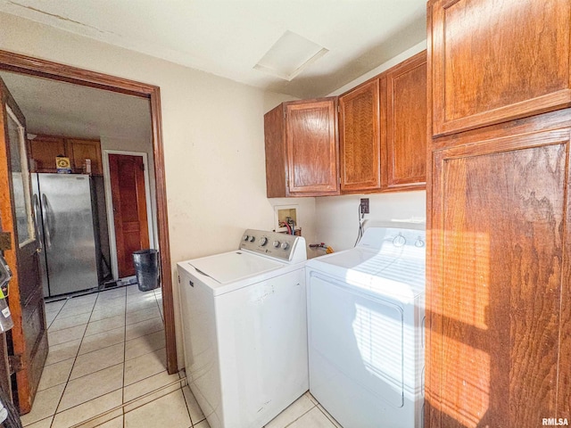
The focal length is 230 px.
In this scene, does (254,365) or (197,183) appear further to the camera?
(197,183)

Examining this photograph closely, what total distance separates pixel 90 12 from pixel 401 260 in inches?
87.0

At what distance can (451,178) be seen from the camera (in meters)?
0.83

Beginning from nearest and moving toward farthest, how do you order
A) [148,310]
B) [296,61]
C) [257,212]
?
1. [296,61]
2. [257,212]
3. [148,310]

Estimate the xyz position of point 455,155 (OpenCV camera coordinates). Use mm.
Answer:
(612, -211, 815)

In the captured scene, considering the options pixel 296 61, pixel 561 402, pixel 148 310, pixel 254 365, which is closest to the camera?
pixel 561 402

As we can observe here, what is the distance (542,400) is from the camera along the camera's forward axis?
2.16 ft

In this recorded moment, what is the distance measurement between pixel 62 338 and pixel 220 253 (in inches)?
74.9

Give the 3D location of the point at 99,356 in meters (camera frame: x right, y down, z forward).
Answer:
(-1.62, 1.24, 1.97)

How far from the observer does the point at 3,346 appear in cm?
113

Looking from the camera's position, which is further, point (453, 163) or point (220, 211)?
point (220, 211)

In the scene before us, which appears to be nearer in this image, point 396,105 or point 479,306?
point 479,306

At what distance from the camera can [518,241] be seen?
2.25ft

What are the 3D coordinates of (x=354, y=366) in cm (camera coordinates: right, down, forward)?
(37, 82, 121)

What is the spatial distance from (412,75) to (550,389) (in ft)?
4.63

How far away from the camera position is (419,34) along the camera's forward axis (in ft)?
4.62

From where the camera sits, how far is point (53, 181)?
9.73 ft

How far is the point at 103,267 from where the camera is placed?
3.52m

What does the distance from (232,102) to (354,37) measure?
3.34 ft

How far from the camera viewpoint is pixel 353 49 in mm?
1555

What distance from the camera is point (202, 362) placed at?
4.33 ft

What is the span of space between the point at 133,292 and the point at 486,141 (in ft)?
13.7

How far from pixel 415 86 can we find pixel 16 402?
10.00 feet
